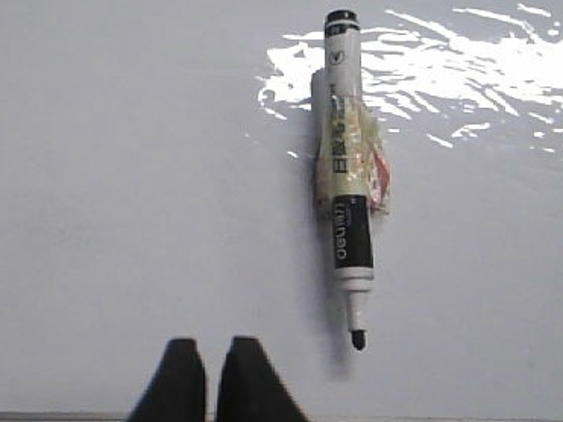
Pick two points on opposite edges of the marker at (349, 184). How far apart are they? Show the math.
Physical size ~ 13.5 cm
Endpoints: (342, 9), (356, 347)
Apparent size = sqrt((356 - 342)**2 + (347 - 9)**2) = 338 px
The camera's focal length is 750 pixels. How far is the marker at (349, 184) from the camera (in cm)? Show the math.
Depth = focal length * physical size / apparent size = 750 * 13.5 / 338 = 30.0 cm
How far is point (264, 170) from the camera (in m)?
0.32
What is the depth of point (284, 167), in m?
0.32
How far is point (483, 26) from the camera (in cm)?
34.0
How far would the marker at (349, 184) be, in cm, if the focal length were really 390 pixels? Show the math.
Depth = focal length * physical size / apparent size = 390 * 13.5 / 338 = 15.6 cm
